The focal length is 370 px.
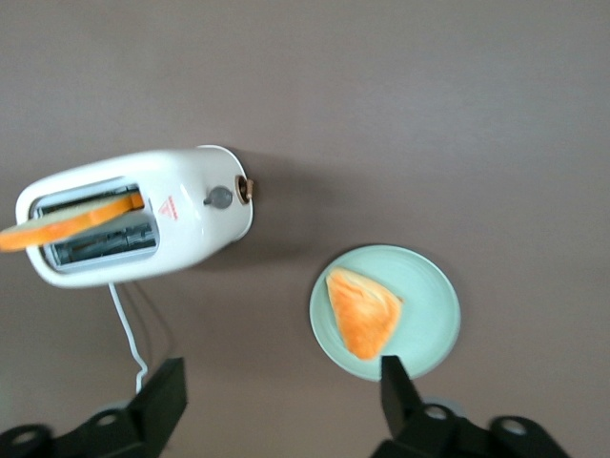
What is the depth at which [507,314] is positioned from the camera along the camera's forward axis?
1.615ft

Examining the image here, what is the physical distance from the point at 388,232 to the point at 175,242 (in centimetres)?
27.2

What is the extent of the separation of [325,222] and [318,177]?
62 millimetres

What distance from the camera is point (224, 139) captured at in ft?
1.661

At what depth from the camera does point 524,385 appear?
509 millimetres

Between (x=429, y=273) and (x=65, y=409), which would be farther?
(x=65, y=409)

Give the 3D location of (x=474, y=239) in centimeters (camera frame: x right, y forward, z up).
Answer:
(21.6, 47.9, -1.3)

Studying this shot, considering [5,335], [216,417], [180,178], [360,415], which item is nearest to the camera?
[180,178]

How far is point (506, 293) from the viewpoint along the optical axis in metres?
0.487

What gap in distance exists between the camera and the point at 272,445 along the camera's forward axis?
0.599 meters

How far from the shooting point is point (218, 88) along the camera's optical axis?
493 mm

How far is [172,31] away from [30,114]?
0.259 m

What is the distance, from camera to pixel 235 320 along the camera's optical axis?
56.3 cm

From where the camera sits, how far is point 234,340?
570 millimetres

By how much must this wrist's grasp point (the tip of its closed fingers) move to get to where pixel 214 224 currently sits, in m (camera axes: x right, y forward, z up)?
(-0.085, 0.215, 0.059)

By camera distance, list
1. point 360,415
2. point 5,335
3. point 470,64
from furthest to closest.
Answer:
point 5,335
point 360,415
point 470,64

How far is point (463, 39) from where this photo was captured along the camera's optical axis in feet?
1.422

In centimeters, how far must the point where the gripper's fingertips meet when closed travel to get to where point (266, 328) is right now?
41.7

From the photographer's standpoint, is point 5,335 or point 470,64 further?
point 5,335

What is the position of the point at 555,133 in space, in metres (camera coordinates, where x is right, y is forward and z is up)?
(0.296, 0.438, 0.117)

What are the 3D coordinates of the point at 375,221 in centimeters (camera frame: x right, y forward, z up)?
(8.9, 49.6, 1.1)

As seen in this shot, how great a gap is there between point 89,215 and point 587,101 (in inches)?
21.82

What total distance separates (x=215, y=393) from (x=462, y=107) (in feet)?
1.835

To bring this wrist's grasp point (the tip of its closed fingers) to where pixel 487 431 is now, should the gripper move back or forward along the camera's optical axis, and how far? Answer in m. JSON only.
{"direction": "back", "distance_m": 0.057}

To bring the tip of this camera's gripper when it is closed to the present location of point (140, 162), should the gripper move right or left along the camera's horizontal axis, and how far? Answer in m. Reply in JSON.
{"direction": "left", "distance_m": 0.159}

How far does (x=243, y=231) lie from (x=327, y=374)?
252 mm
